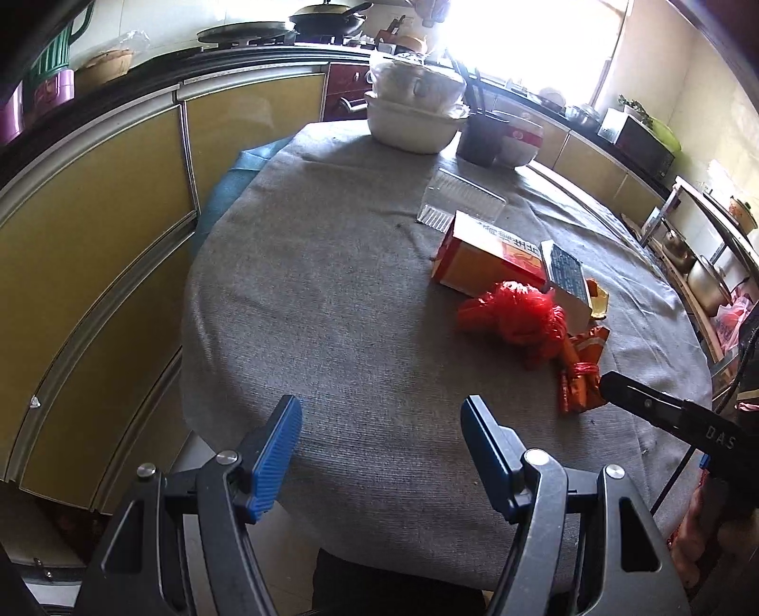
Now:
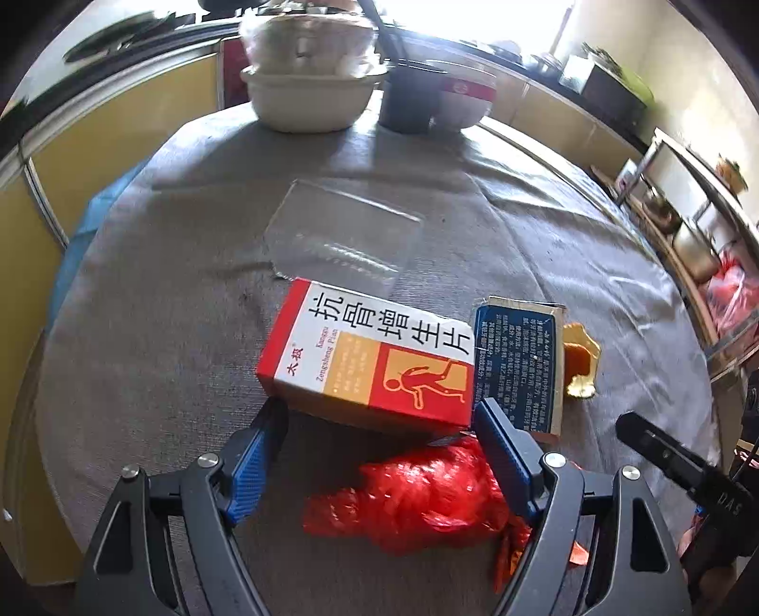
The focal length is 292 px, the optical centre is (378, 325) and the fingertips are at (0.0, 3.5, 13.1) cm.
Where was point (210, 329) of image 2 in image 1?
[377, 235]
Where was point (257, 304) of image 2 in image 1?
[407, 231]
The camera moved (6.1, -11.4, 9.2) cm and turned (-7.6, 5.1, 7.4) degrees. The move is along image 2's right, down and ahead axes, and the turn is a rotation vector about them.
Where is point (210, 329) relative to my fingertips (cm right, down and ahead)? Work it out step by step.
Match in image 1: (377, 235)
Lens distortion: significant, but it mostly cancels in the depth
Without the rotation = (377, 235) rotated by (7.6, -5.1, -7.4) degrees = (335, 193)
Shift in y = 193 - 329 = -136 px
Pixels from centre = 193 - 325 = -132 px
Depth = (focal length * move down - pixels from centre * move ahead) / shift = (292 * (-11.4) - (-132) * 9.2) / (-136) = (-3328.8 - (-1214.4)) / (-136) = -2114.4 / (-136) = 15.5 cm
Right of the camera ≈ -10.1 cm
Down from the camera ≈ 0.2 cm
Offset = (right, down, depth) - fingertips = (-10.1, 0.2, 15.5) - (0.0, 3.5, 13.1) = (-10.1, -3.3, 2.4) cm
Is that point where the fingertips would close? no
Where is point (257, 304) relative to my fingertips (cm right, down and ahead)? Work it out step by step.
Match in image 1: (407, 231)
Lens distortion: small
Without the rotation = (407, 231) rotated by (7.6, -5.1, -7.4) degrees = (366, 185)
Shift in y = 185 - 304 = -119 px
Pixels from centre = 185 - 325 = -140 px
Depth = (focal length * move down - pixels from centre * move ahead) / shift = (292 * (-11.4) - (-140) * 9.2) / (-119) = (-3328.8 - (-1288)) / (-119) = -2040.8 / (-119) = 17.1 cm
Right of the camera ≈ -7.6 cm
Down from the camera ≈ -1.3 cm
Offset = (right, down, depth) - fingertips = (-7.6, -1.3, 17.1) - (0.0, 3.5, 13.1) = (-7.6, -4.8, 4.0) cm
Is that point where the fingertips would close? no
